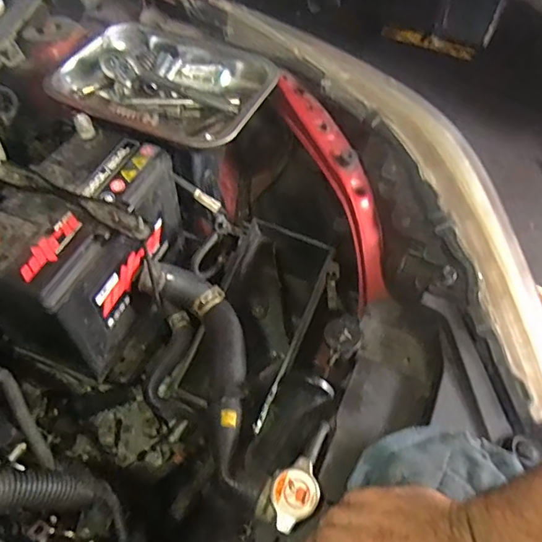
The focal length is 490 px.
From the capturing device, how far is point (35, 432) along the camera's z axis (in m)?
0.482

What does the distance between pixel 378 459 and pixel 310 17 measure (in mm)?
2355

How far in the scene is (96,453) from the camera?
0.732 meters

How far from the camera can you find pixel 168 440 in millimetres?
750

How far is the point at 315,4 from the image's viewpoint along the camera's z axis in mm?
2241

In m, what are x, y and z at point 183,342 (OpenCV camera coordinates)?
(-0.111, 0.091, 0.620)

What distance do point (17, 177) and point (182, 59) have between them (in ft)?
0.927

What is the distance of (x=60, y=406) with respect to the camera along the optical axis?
0.712 m

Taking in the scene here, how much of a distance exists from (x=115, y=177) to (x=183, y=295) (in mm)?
164

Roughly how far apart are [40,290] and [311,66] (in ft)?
1.473

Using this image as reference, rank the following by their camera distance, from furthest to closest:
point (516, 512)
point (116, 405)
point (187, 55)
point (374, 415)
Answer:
point (116, 405)
point (187, 55)
point (374, 415)
point (516, 512)

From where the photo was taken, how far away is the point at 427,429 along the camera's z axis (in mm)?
461

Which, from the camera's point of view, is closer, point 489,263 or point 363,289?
point 489,263

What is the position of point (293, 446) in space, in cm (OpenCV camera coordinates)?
(2.4, 18.5, 51.4)

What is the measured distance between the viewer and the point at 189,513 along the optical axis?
675 mm

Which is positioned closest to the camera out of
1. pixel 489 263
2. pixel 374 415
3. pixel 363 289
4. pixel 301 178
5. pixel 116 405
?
pixel 374 415

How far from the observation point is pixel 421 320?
566mm

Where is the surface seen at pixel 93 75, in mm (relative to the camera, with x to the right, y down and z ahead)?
(-238, -263, 655)

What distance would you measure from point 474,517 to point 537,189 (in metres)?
2.073

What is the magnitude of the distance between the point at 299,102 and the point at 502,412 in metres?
0.447

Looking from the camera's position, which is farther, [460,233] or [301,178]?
[301,178]

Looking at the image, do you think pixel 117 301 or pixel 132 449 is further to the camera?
pixel 132 449

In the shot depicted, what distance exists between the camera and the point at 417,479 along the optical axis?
0.434 m
